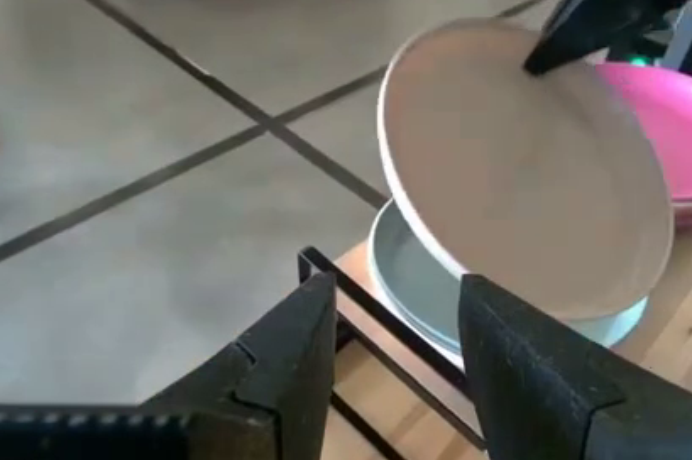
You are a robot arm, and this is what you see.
If we only count the gripper's forward direction, how far is the beige plate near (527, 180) from the fingertips?
Answer:
20.5 cm
Give the horizontal offset in the image from the fingertips to the beige plate.
Answer:
8.8 cm right
